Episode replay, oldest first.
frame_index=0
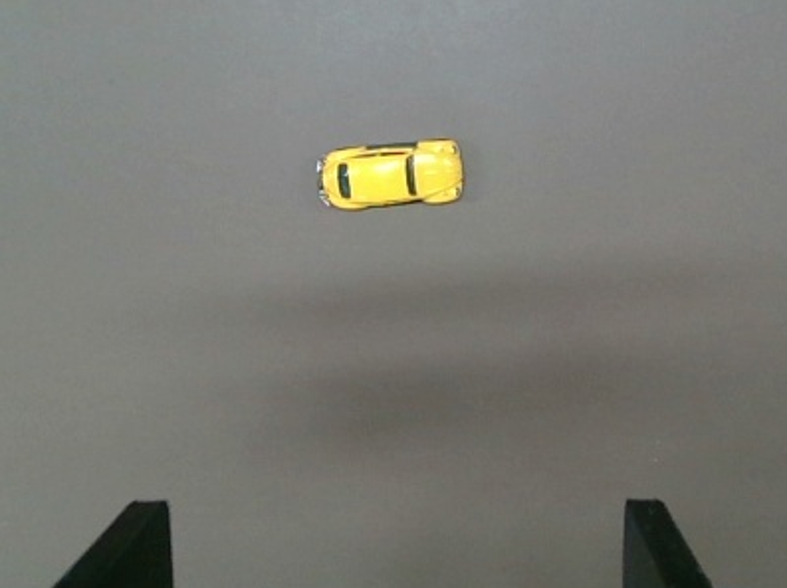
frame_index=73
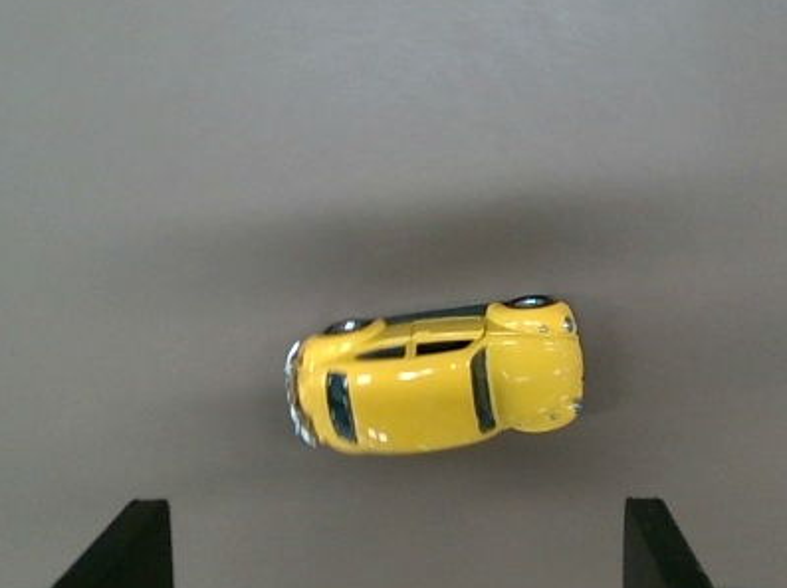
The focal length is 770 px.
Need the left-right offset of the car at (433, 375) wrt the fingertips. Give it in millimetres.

Right by 5 millimeters.

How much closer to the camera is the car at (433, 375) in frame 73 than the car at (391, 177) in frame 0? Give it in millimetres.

303 millimeters.

